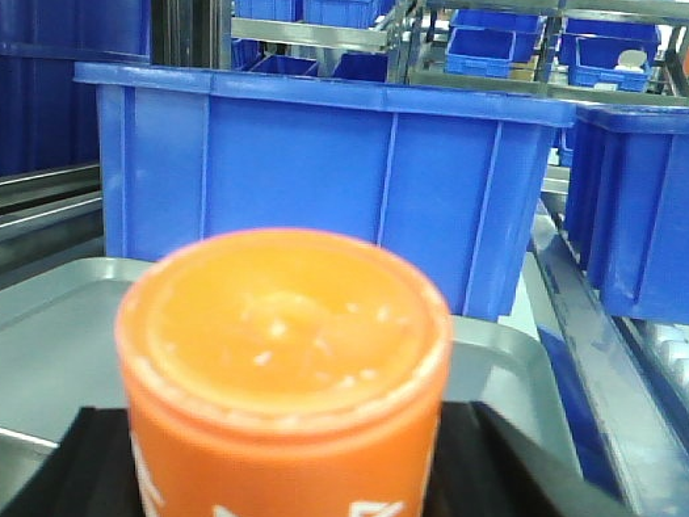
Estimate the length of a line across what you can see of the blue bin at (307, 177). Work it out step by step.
Actual size ~ 32.4 cm
Edges: (103, 147), (532, 211)
Size in pixels = sqrt((532 - 103)**2 + (211 - 147)**2) = 434 px
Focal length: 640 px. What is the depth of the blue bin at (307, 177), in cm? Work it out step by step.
Distance from the camera = focal length * actual size / size in pixels = 640 * 32.4 / 434 = 47.8 cm
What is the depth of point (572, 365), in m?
0.398
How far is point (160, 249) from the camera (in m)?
0.525
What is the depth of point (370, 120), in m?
0.444
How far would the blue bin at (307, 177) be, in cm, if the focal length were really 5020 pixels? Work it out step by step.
Distance from the camera = focal length * actual size / size in pixels = 5020 * 32.4 / 434 = 374.8 cm
